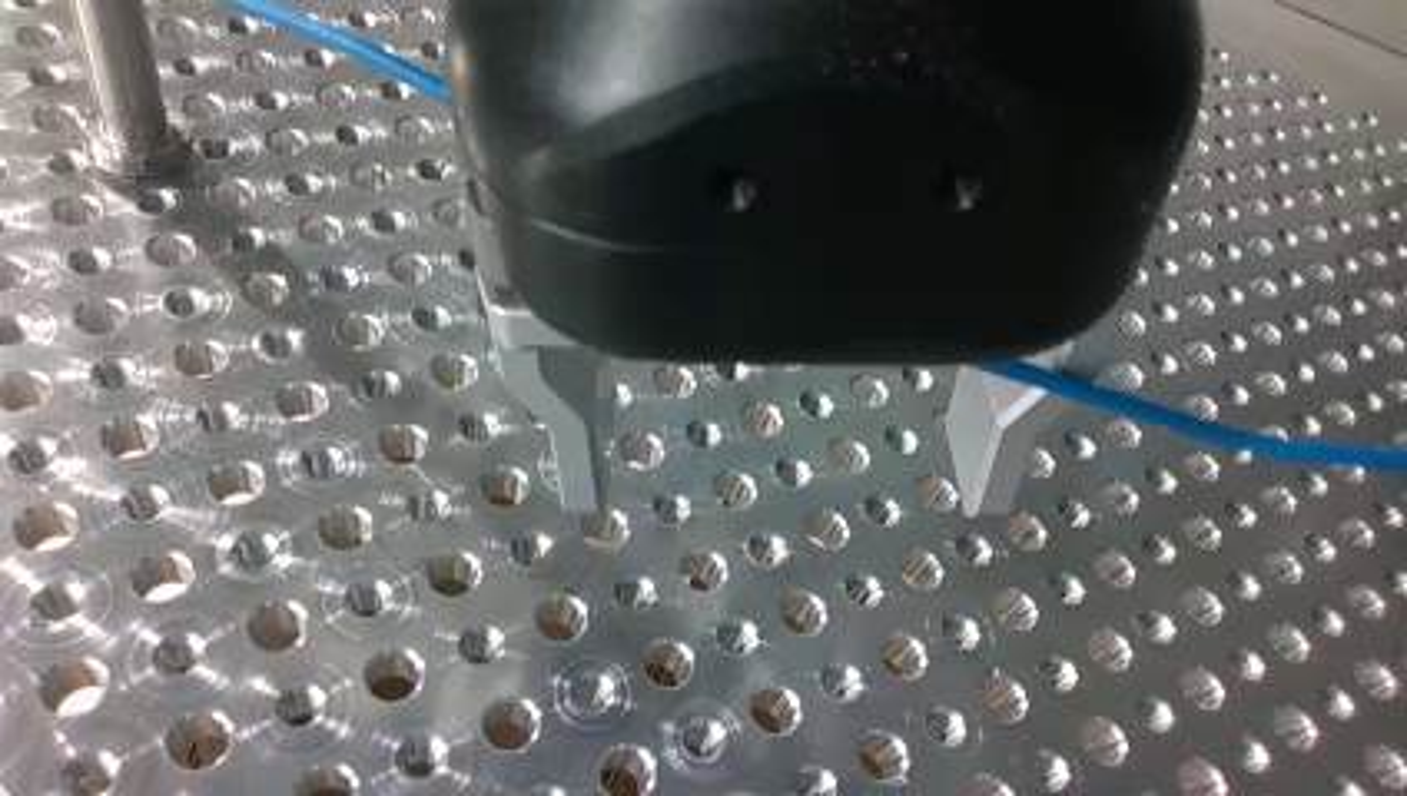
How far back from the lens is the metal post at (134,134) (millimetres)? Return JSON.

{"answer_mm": 201}

